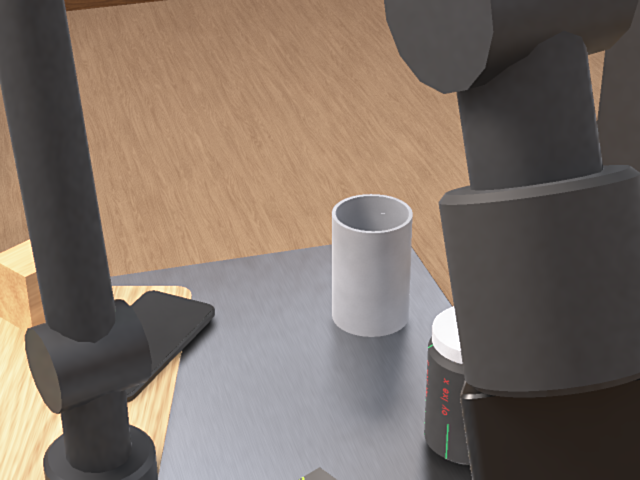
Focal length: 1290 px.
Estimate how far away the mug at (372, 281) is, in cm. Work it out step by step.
Physical span ~ 12.6 cm
Edges: (372, 194), (372, 336)
Span in the image = 336 - 194 = 142 px
Depth = focal length * physical span / span in the image = 1290 * 12.6 / 142 = 114.5 cm
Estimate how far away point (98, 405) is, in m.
0.90
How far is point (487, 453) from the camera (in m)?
0.47
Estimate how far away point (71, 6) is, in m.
4.17
